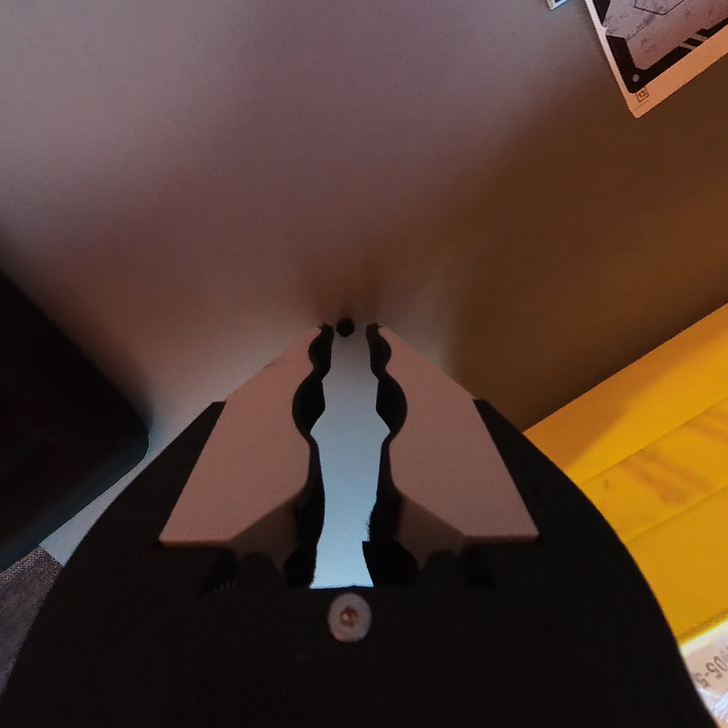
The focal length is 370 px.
Q: Checking: how far is point column 640, row 241 from my camera right now?
(A) 15.9 cm (B) 25.8 cm
A: A
Q: Checking: how far is point column 690, row 378 from my camera right now?
(A) 13.6 cm (B) 26.6 cm
A: A
Q: Checking: how far is point column 279, row 25 from my camera right now?
(A) 6.8 cm (B) 13.2 cm
A: B
Q: Checking: how far is point column 580, row 0 from my camera right now?
(A) 13.7 cm (B) 27.6 cm
A: A
Q: Checking: how far is point column 309, row 449 from my camera right now?
(A) 15.8 cm (B) 30.9 cm (C) 8.1 cm (D) 4.1 cm
A: C
